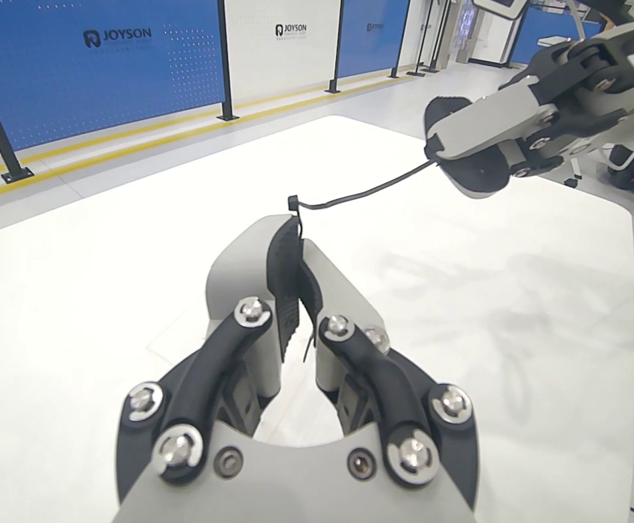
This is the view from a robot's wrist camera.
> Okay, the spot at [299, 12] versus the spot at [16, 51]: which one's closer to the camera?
spot at [16, 51]
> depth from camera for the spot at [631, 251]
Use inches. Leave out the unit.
15.5
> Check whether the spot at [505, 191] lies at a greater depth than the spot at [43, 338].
yes
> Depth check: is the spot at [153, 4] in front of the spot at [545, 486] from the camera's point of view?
no
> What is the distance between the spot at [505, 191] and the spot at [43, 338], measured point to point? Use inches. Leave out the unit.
23.4
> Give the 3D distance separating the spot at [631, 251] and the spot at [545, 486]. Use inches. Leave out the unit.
13.6
